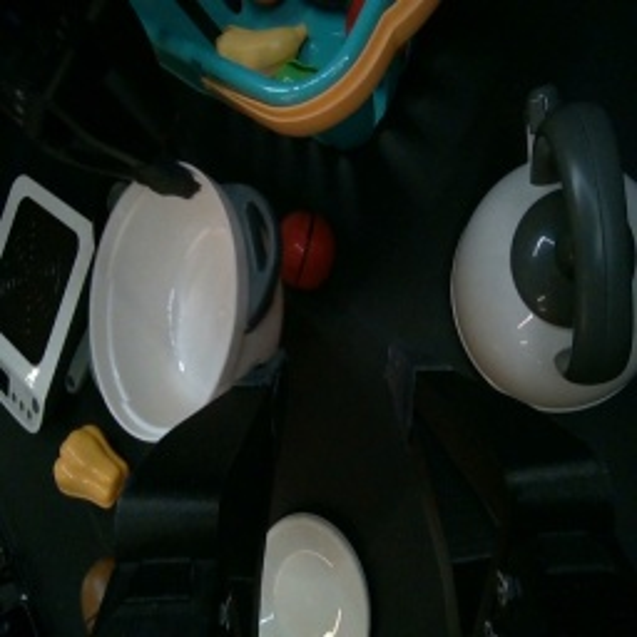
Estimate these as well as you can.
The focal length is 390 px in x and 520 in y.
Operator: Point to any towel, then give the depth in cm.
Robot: Not in view
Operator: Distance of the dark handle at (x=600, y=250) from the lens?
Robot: Around 15.7 cm
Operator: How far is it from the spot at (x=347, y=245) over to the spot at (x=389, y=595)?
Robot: Around 20.1 cm
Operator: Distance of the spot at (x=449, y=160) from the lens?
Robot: Around 29.9 cm
